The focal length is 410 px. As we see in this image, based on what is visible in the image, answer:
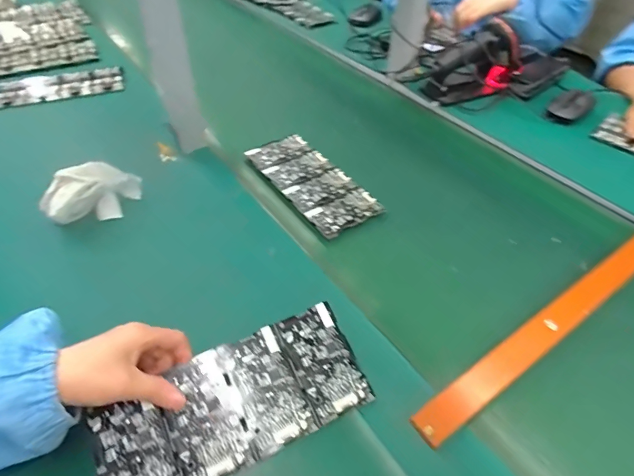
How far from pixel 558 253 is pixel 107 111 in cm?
85.3

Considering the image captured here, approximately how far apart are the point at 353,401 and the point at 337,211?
264 mm

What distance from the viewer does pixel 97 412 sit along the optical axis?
0.336 meters

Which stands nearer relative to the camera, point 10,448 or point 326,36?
point 10,448

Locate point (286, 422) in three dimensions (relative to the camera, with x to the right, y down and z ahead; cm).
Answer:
(-2.6, 15.8, 35.5)

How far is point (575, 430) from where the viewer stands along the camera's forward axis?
354 millimetres

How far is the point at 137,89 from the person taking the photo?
0.850 metres

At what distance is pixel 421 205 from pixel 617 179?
1.059 feet

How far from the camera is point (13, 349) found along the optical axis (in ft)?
0.971

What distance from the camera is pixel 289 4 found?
1145 millimetres

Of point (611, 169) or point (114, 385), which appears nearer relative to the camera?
point (114, 385)

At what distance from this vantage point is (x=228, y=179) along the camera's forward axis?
22.86 inches

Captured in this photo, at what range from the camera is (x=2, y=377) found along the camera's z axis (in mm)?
285

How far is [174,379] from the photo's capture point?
14.13 inches

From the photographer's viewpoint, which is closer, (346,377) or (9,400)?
(9,400)

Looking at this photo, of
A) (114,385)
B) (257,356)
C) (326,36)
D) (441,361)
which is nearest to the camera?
(114,385)

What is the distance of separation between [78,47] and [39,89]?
0.168 metres

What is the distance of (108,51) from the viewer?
90.0 centimetres

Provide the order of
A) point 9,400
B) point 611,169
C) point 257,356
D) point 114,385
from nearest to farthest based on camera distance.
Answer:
point 9,400 < point 114,385 < point 257,356 < point 611,169

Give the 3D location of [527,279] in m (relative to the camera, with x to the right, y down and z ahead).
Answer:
(0.261, 0.051, 0.512)

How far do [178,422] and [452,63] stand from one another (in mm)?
697

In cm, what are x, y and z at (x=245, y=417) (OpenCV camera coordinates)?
(-6.1, 15.3, 35.1)

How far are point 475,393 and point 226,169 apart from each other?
0.433 m
